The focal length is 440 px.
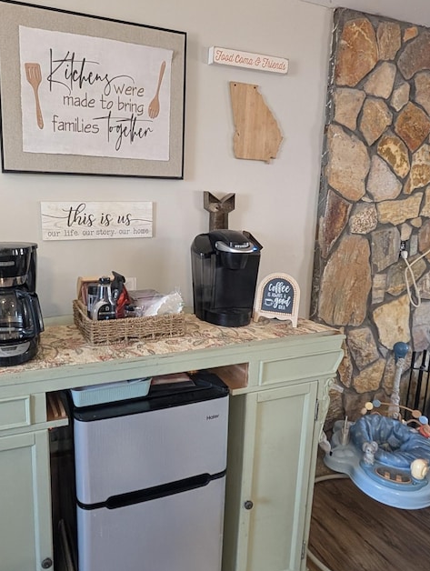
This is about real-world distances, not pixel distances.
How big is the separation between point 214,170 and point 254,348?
0.77 metres

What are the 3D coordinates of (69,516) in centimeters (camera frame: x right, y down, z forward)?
(-53, 84, 158)

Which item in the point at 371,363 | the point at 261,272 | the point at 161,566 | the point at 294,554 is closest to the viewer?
the point at 161,566

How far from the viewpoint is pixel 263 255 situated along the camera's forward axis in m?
1.95

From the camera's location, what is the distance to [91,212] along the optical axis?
157cm

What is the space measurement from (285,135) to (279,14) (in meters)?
0.47

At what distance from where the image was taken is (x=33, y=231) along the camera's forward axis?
150 centimetres

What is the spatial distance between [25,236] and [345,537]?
183 cm

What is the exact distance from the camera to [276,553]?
5.29 feet

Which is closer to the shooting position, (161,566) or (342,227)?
(161,566)

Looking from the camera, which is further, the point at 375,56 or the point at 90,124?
the point at 375,56

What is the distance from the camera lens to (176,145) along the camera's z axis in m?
1.65

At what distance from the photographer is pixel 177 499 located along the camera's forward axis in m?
1.33

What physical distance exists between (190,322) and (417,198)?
58.2 inches

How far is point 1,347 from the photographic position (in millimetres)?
1088

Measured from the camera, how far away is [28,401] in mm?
1104

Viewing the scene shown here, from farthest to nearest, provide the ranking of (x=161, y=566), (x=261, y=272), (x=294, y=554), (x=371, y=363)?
(x=371, y=363) → (x=261, y=272) → (x=294, y=554) → (x=161, y=566)

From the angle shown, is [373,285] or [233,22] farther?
[373,285]

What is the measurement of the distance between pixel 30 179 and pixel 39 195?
0.06 meters

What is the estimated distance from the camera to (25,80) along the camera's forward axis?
1378 millimetres

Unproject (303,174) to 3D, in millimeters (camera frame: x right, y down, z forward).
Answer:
(388, -495, 1967)

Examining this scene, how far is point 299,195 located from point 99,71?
0.98 metres

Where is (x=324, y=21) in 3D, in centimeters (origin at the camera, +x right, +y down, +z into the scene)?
(46, -112, 187)
